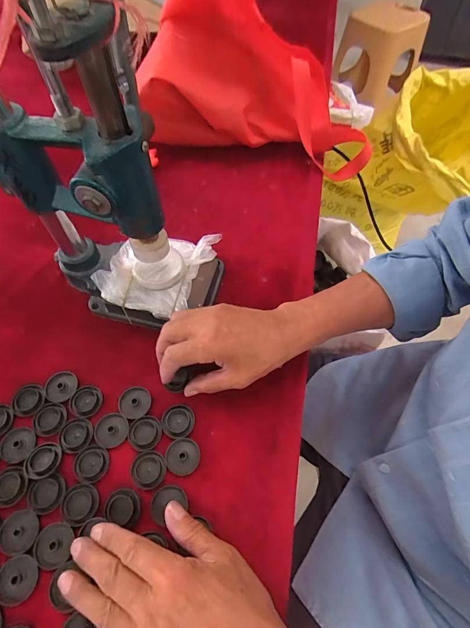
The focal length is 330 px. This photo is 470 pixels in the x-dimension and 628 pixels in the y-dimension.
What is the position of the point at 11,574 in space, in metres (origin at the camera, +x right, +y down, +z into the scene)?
(-0.185, 0.216, 0.274)

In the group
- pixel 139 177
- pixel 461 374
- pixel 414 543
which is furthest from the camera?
pixel 414 543

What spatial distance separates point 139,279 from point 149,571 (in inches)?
10.52

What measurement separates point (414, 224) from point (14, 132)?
6.864 ft

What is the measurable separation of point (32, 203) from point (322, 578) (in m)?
0.524

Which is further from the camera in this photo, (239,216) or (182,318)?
(239,216)

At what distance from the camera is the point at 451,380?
0.316 m

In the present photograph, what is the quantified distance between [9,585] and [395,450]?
38.8cm

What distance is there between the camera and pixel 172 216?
1.627 feet

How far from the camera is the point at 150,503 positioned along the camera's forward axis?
300 mm

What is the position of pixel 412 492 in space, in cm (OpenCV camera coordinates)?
(19.6, 19.7, 36.5)

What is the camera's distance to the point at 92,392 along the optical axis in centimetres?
35.5

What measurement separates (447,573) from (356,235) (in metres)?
0.563

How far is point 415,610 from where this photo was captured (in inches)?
14.44

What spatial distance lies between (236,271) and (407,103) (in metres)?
0.801

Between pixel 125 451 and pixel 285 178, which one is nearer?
pixel 125 451

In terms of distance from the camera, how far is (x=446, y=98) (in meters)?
0.920

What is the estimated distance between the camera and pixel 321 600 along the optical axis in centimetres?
39.0

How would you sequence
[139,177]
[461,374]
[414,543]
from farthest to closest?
[414,543]
[461,374]
[139,177]

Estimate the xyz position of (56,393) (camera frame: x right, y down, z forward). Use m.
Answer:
(-0.191, 0.085, 0.352)

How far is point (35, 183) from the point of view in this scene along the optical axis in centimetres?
29.5

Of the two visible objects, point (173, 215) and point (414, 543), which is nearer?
point (414, 543)

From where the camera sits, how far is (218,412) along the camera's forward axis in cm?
34.7
